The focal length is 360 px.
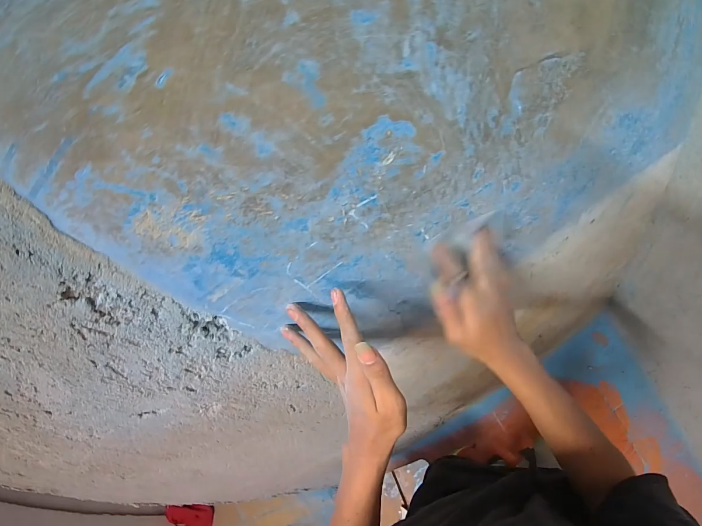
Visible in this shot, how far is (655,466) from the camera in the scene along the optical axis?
32.04 inches

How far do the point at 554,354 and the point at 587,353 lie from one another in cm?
13.5

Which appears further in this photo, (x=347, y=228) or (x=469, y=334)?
(x=469, y=334)

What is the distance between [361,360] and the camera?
0.317 m

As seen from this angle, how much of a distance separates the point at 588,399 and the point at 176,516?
6.255ft

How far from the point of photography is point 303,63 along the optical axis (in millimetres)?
187

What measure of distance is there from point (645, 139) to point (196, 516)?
209.0cm

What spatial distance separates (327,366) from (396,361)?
24.1 cm

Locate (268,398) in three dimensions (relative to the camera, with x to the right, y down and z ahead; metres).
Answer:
(-0.120, 0.187, 0.471)

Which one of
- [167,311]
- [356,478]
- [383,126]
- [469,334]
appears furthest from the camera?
[469,334]

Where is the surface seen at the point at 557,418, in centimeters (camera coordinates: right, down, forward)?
(22.9, 17.1, 32.5)

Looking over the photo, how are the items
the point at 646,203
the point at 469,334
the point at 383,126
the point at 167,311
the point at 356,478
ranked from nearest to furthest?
the point at 383,126 → the point at 167,311 → the point at 356,478 → the point at 469,334 → the point at 646,203

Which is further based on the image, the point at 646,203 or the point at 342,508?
the point at 646,203

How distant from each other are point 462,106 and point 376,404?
0.886ft

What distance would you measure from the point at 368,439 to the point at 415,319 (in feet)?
0.661

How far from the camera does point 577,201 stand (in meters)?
0.431

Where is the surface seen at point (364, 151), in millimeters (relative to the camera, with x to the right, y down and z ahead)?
(9, -82, 255)

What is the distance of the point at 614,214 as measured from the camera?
53.7 centimetres

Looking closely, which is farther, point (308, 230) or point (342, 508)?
point (342, 508)

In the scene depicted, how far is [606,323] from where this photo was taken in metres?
1.071

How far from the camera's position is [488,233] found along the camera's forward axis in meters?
0.378

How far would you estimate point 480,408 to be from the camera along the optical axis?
118.7 cm

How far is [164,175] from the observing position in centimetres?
20.0
